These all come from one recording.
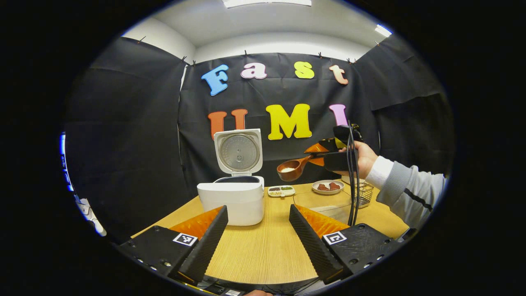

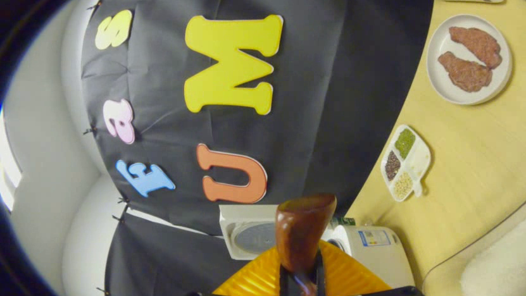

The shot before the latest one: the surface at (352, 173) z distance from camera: 8.1 inches
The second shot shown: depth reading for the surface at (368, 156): 25.1 inches
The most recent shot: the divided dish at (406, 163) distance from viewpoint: 14.8 inches
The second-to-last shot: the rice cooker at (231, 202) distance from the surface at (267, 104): 33.0 inches
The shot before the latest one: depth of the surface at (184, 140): 37.6 inches
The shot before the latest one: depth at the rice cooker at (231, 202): 14.9 inches
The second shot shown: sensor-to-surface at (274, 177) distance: 29.8 inches
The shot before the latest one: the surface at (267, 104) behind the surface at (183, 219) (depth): 21.5 inches
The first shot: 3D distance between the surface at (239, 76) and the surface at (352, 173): 45.3 inches
